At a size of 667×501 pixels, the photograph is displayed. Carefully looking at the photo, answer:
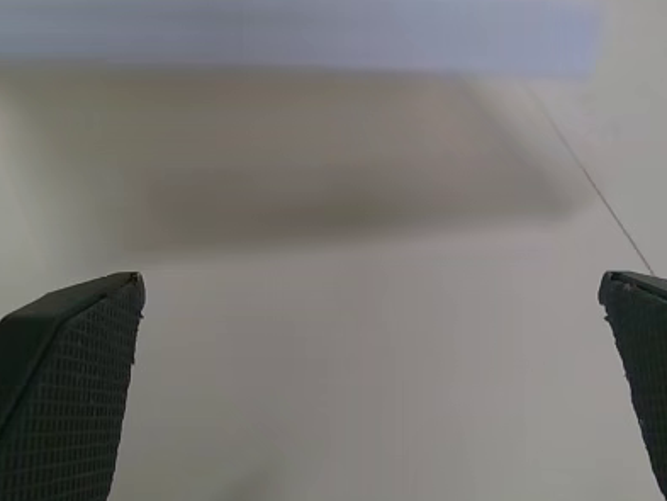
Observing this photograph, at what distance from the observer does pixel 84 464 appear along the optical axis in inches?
2.93

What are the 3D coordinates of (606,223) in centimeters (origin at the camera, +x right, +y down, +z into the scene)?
(9.5, -1.0, 23.5)

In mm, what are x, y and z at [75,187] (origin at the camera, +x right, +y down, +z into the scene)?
(-67, -16, 172)

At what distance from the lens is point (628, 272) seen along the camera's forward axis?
0.097m

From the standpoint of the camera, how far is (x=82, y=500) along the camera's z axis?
73 mm

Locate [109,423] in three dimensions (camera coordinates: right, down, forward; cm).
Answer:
(-2.8, 2.2, 8.4)

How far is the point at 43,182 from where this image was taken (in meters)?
0.170

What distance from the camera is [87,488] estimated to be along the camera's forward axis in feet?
0.244

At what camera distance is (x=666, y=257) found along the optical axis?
0.235 meters

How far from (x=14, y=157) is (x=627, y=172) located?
0.213m

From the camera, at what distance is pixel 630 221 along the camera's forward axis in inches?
9.46

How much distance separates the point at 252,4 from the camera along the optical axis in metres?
0.141

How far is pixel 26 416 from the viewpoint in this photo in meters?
0.063
